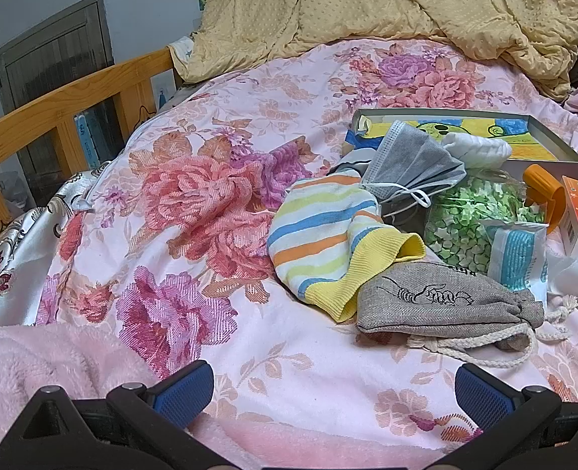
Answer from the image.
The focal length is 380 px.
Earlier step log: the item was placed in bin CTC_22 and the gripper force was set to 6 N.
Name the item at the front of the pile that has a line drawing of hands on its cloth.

It is a grey drawstring pouch.

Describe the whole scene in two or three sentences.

A bed with a pink floral cover fills most of the view, with a pile of small items on its right side, including a striped knit item, a face mask, a cloth pouch and a clear bag of green pieces. A tray with a yellow and blue surface sits behind the pile, and a wooden bed rail runs along the left. Two dark gripper fingers with blue pads reach in from the bottom edge.

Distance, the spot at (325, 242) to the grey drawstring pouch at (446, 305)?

12.4 centimeters.

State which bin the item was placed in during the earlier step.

Bin CTC_22

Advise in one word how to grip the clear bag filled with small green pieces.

Gently

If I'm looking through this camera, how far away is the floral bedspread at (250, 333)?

26.4 centimeters.

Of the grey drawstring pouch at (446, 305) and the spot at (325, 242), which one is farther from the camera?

The spot at (325, 242).

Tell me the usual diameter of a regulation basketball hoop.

About 45 cm (18 inches)

